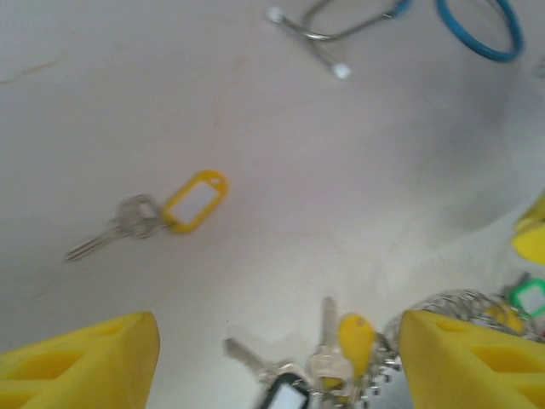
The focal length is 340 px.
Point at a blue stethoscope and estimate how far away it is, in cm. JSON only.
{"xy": [341, 70], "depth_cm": 27.7}
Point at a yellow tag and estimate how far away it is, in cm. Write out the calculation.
Position in the image: (193, 202)
Opposite edges: (169, 227), (221, 174)
Span in the image = √((221 - 169)² + (227 - 174)²) = 74 px
Actual span ≈ 4.7 cm
Depth = focal length × actual span / span in the image = 340 × 4.7 / 74 = 21.6 cm
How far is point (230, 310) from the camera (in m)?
0.188
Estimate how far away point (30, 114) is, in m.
0.196
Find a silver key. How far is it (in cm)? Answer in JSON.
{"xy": [137, 219], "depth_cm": 19.1}
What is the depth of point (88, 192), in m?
0.190
